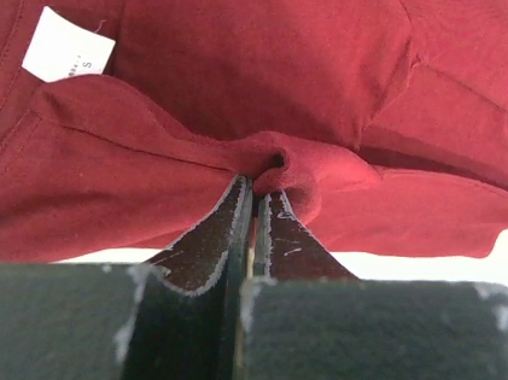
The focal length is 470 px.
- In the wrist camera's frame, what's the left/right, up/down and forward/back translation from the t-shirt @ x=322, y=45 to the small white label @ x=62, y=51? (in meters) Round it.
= 0.12 left / 0.02 down / 0.08 back
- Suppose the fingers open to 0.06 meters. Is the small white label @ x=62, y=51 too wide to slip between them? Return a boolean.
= false
